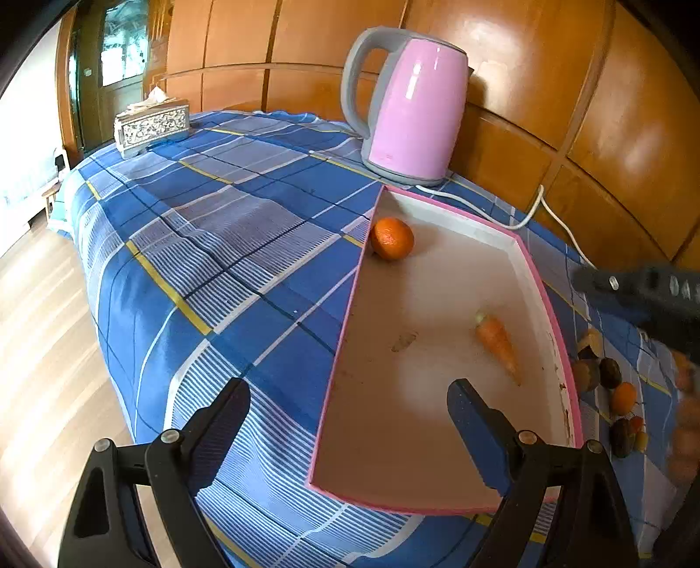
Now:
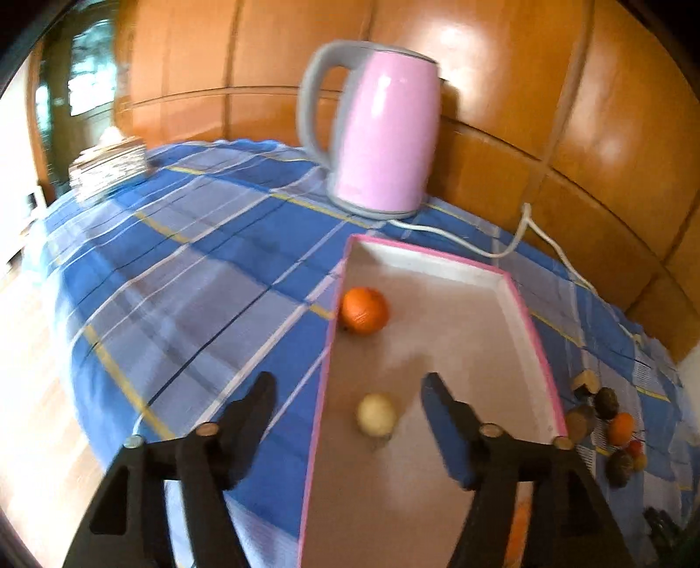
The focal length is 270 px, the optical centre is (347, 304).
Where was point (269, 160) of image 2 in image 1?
[306, 129]
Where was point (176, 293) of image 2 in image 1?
[221, 218]
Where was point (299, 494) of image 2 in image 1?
[322, 382]
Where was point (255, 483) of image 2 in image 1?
[281, 367]
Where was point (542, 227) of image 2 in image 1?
[555, 211]
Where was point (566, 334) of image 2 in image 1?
[574, 306]
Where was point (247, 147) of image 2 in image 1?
[285, 118]
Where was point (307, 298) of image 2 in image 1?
[341, 230]
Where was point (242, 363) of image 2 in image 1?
[280, 270]
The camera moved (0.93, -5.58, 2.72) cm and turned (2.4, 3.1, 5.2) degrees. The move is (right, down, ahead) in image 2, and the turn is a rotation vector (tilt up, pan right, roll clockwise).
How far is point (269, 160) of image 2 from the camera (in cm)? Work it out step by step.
Match in image 1: (306, 129)
Lens distortion: too large to triangulate
Estimated depth ≈ 48.2 cm
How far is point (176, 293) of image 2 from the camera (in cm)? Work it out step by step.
Match in image 1: (221, 218)
Lens distortion: too large to triangulate
Estimated depth ≈ 21.4 cm
